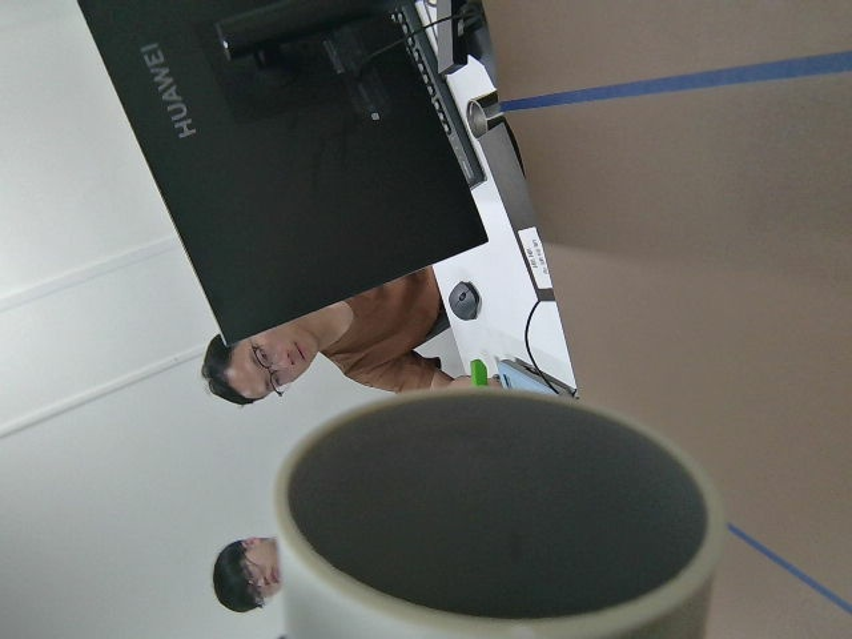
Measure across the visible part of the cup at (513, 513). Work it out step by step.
Real size ≈ 8.2 cm
Edges: (277, 513), (720, 513)
Size in pixels = 720 - 277 = 443 px
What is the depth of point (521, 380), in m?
1.079
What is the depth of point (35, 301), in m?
2.159
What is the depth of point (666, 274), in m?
0.515
